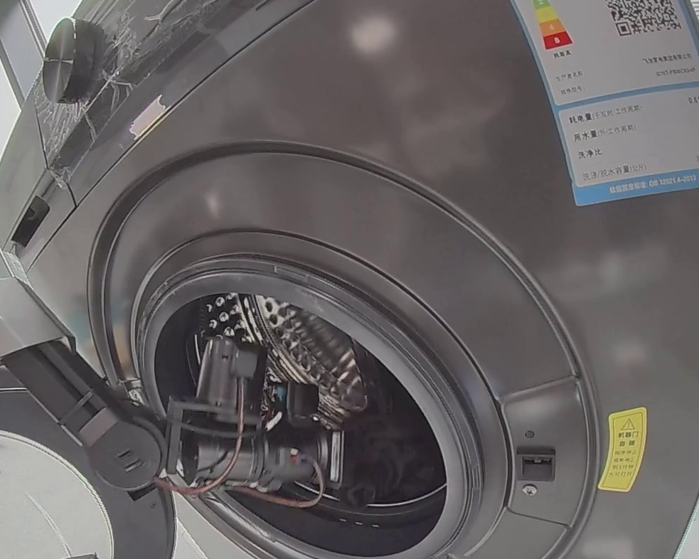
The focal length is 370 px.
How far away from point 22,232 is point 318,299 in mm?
350

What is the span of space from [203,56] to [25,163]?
0.773 ft

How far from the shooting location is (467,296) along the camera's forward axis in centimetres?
17.9

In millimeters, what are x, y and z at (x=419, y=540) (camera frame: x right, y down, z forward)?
(68, 208, 258)

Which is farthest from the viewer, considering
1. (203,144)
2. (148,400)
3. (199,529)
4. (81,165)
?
(199,529)

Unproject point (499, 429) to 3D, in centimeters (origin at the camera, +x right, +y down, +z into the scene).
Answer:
(8.8, 7.9, 19.6)

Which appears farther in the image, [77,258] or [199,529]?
[199,529]

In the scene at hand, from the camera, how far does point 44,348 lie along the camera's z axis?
20.1 cm

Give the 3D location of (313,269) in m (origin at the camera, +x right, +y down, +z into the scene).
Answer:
(-0.020, -0.006, 0.210)

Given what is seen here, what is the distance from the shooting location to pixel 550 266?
15.5cm

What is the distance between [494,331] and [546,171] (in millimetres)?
76

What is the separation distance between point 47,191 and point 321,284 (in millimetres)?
264

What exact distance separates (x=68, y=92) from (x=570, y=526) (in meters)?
0.428

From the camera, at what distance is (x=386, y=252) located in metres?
0.189

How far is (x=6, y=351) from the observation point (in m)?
0.174

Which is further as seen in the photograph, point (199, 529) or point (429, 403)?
point (199, 529)

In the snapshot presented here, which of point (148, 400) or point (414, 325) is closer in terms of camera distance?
point (414, 325)

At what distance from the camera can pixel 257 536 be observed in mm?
360

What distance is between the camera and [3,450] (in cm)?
23.7

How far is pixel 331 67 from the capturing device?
158 mm

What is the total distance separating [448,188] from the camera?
0.161m

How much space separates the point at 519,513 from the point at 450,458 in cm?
6.4

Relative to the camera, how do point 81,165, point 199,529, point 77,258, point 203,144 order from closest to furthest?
1. point 203,144
2. point 81,165
3. point 77,258
4. point 199,529
